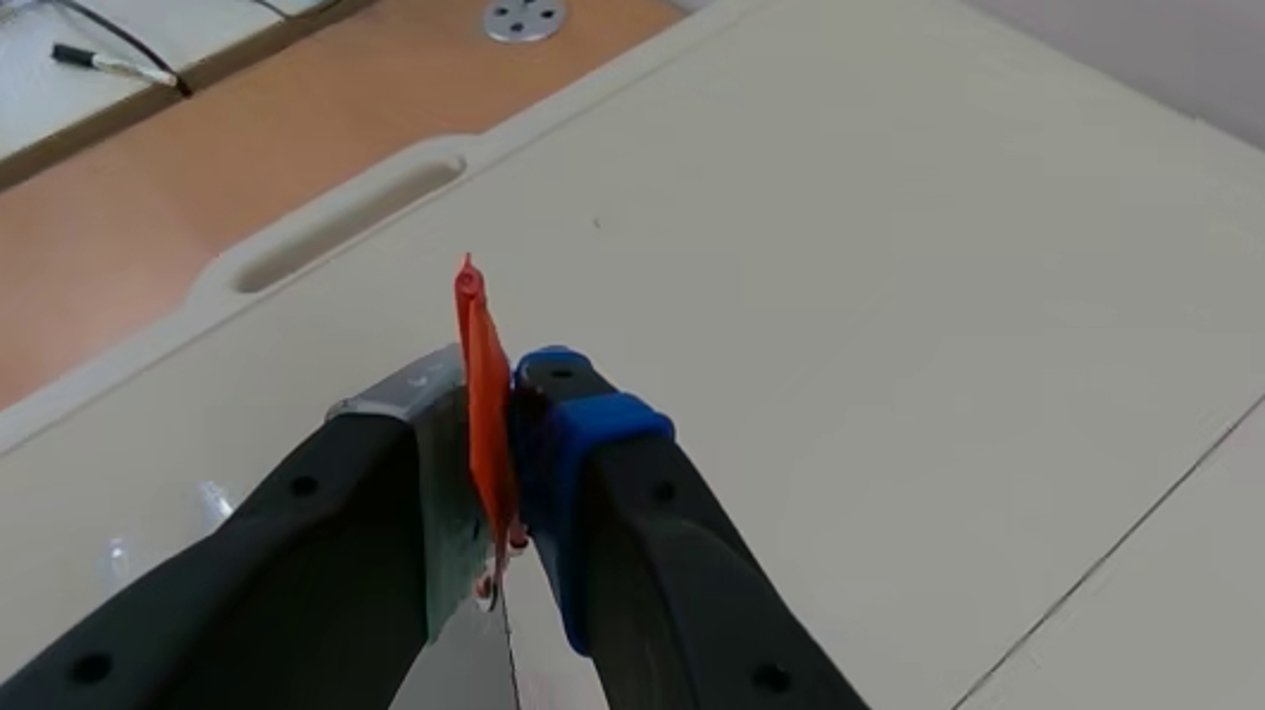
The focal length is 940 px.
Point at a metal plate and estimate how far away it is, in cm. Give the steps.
Pixel: (515, 20)
Endpoints: (484, 17), (565, 17)
Apparent span = 565 - 484 = 81 px
Real span ≈ 7.2 cm
Depth = focal length × real span / apparent span = 940 × 7.2 / 81 = 83.6 cm
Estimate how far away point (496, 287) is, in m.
0.337
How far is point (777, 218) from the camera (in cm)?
34.6
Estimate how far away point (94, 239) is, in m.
0.688
